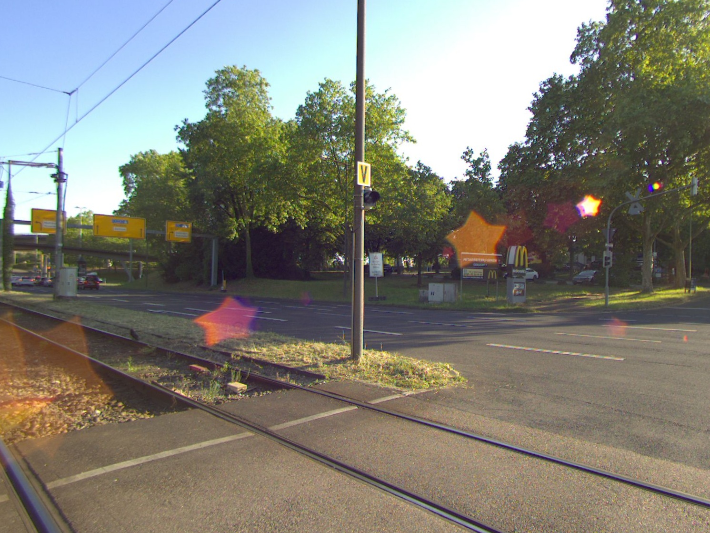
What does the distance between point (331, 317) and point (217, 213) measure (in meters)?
42.0

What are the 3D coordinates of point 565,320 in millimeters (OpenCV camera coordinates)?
(8051, 1977, 17577)

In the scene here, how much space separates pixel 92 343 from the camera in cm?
1145

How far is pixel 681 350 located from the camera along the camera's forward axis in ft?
33.4

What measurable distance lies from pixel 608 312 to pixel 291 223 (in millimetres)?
42698

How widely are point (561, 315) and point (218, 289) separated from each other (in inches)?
1340

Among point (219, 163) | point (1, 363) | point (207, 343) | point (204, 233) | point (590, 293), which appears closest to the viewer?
point (1, 363)

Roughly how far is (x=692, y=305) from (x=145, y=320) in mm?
27046

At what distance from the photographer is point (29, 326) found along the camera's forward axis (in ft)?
47.9

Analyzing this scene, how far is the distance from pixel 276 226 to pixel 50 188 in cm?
2615

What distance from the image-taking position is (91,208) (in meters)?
43.9

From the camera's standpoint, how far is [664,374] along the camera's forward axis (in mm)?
7633

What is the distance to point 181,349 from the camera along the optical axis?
34.4 feet

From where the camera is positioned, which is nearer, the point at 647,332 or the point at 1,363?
the point at 1,363

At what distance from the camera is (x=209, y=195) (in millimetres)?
49828

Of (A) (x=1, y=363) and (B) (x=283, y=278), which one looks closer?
(A) (x=1, y=363)

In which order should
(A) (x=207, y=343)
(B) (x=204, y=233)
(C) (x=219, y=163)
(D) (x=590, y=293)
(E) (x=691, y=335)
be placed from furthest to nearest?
1. (B) (x=204, y=233)
2. (C) (x=219, y=163)
3. (D) (x=590, y=293)
4. (E) (x=691, y=335)
5. (A) (x=207, y=343)

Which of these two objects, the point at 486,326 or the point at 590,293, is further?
the point at 590,293

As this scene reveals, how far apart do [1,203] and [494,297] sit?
37.4m

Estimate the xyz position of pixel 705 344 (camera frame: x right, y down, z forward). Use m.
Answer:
(8.61, 1.85, 11.10)

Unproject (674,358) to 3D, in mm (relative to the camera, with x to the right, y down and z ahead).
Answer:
(6482, 1797, 9202)

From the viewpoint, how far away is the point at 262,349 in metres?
9.56

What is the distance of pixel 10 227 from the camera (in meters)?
37.8
